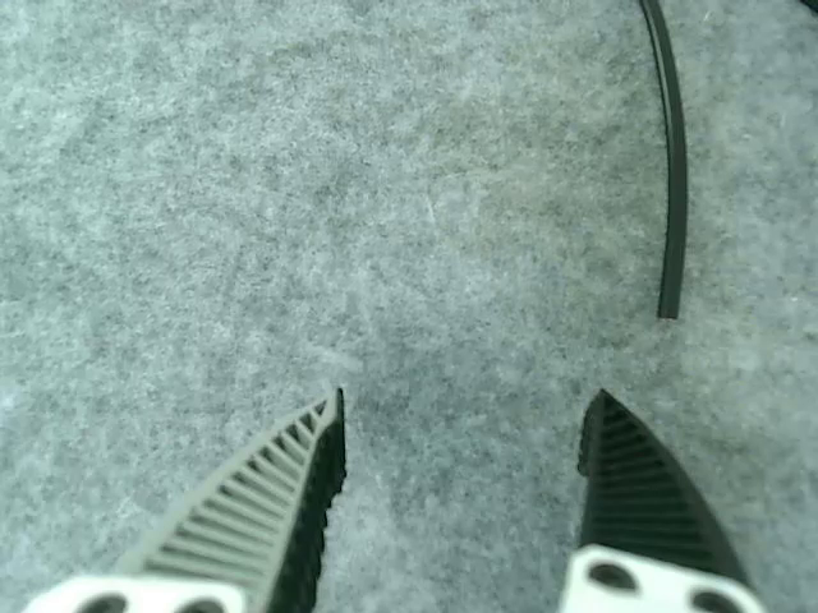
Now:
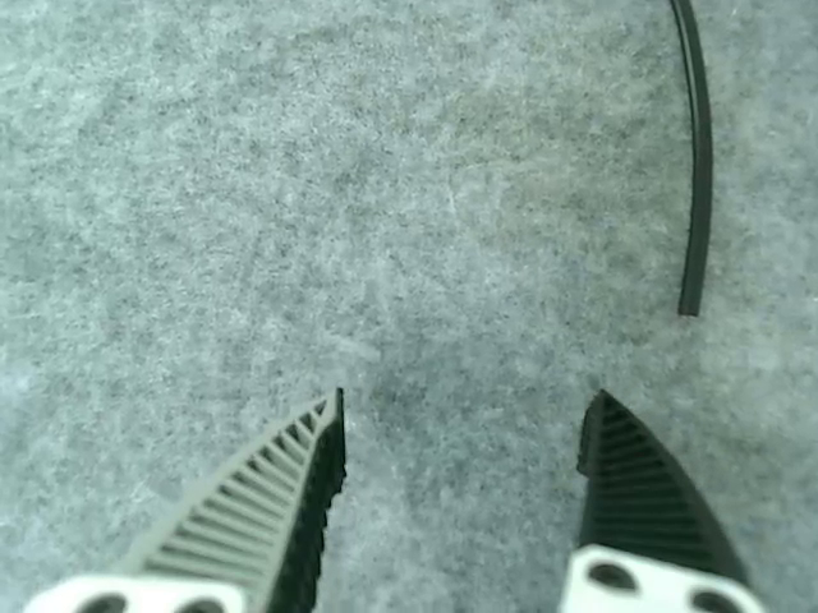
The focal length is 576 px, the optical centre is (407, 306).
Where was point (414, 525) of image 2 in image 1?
[400, 534]
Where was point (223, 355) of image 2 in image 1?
[207, 369]
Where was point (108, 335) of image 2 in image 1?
[92, 351]
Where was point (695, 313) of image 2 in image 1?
[675, 316]
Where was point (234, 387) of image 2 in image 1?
[218, 401]
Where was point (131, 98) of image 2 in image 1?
[111, 117]
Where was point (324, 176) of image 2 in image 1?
[304, 189]
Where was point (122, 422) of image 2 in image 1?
[107, 437]
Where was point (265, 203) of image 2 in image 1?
[246, 217]
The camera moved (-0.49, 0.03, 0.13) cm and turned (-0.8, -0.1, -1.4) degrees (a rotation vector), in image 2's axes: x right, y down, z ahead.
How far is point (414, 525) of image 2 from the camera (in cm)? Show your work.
Match in image 1: (400, 534)
Lens distortion: small
With the camera's turn undone = (400, 534) rotated by (0.8, 0.1, 1.4) degrees = (396, 525)
Parallax in x = 396 - 414 = -18 px
Pixels from centre = 396 - 407 = -11 px
Depth = (focal length × move right - pixels from centre × move ahead) / parallax = (576 × (-0.49) - (-11) × 0.13) / (-18) = (-282.24 - (-1.43)) / (-18) = -280.81 / (-18) = 15.6 cm
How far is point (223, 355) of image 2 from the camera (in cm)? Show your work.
Match in image 1: (207, 369)
Lens distortion: small
With the camera's turn undone = (207, 369) rotated by (0.8, 0.1, 1.4) degrees = (207, 356)
Parallax in x = 207 - 223 = -16 px
Pixels from centre = 207 - 407 = -200 px
Depth = (focal length × move right - pixels from centre × move ahead) / parallax = (576 × (-0.49) - (-200) × 0.13) / (-16) = (-282.24 - (-26)) / (-16) = -256.24 / (-16) = 16.0 cm
